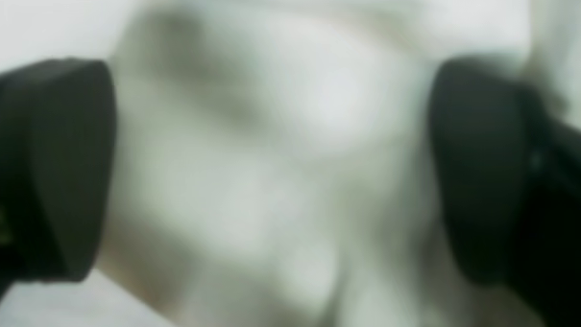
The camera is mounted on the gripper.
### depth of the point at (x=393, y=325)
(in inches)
It's about 4.2 inches away.

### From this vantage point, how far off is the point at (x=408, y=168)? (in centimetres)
Maybe 10.4 centimetres.

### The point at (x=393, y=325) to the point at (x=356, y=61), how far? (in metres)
Roughly 0.052 metres.

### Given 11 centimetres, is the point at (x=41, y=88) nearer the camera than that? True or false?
true

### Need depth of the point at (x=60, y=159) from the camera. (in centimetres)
It's about 8.2 centimetres away.

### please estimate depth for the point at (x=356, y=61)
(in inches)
Close to 4.1 inches.

